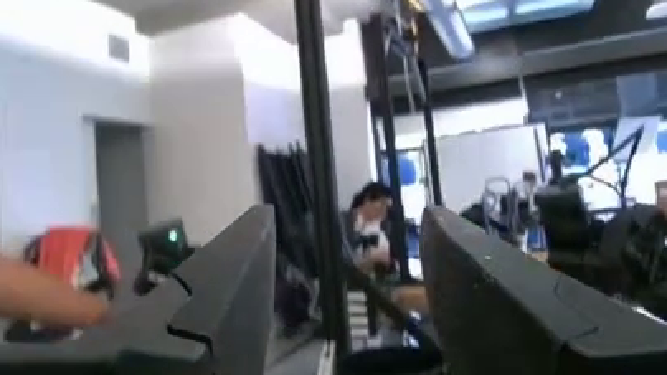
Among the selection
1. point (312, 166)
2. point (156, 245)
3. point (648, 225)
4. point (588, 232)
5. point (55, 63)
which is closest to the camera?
point (648, 225)

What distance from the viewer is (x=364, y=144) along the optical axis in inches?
190.98

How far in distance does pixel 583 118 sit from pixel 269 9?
2766mm

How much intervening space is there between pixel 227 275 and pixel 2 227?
417.0 cm

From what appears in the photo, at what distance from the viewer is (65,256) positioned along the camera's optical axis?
3.745m

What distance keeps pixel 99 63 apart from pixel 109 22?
397 millimetres

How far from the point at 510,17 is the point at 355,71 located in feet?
4.578

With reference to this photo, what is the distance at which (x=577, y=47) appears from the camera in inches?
173.49

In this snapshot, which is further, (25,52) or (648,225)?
(25,52)

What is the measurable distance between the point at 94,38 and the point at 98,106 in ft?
1.862

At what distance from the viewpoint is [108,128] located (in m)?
4.540

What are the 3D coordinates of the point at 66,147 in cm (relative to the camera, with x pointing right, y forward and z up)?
(-207.3, 405.8, 30.8)

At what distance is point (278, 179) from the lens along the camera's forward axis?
16.079 ft

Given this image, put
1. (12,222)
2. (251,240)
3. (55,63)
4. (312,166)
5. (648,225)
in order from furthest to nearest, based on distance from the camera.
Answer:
(55,63) > (12,222) > (312,166) > (648,225) > (251,240)

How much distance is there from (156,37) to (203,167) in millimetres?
1346

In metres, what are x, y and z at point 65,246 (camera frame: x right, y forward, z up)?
(-1.915, 3.774, -0.422)

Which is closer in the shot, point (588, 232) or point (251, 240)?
point (251, 240)

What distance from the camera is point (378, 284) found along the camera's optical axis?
851 mm

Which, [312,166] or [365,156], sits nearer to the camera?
[312,166]

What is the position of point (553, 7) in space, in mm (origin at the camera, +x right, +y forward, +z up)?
(1747, 4229, 1433)

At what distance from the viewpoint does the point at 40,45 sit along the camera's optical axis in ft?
12.619

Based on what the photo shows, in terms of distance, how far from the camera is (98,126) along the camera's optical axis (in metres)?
4.442

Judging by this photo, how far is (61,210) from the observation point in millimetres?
4007
